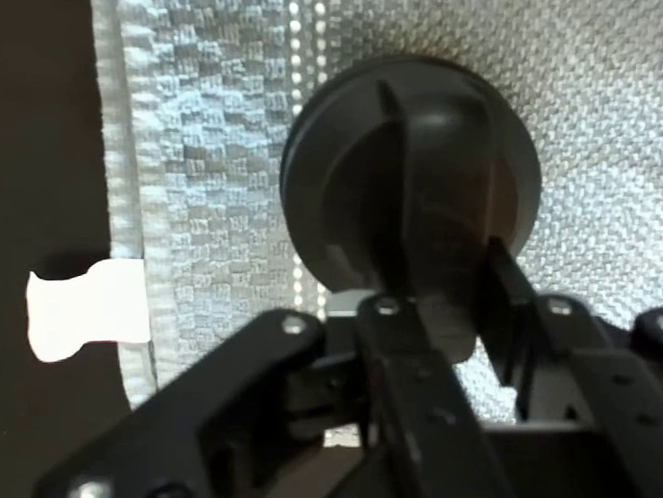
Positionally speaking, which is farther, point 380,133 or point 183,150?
point 183,150

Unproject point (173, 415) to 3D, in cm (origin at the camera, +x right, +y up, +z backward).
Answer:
(-2.3, -2.4, -9.7)

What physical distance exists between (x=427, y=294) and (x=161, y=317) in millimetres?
122

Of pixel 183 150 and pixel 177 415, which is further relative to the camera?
pixel 183 150

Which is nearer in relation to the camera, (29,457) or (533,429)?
(533,429)

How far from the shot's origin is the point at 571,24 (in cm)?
20.8

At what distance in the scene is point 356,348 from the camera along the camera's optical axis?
12.5cm

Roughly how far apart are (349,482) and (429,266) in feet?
0.252

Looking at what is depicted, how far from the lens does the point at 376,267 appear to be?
0.520ft

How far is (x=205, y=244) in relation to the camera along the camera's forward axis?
0.766 ft

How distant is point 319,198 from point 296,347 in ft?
0.237

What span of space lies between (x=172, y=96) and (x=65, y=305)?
3.52 inches

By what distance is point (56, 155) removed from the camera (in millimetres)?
223

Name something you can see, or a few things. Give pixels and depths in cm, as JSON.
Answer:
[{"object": "lid", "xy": [412, 170], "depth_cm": 15.2}]

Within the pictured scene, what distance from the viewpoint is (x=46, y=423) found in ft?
0.865

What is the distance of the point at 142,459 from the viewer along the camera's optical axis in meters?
0.089

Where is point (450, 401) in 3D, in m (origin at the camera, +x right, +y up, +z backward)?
(0.017, -0.022, -0.094)

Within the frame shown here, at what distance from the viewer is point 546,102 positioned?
21.7cm
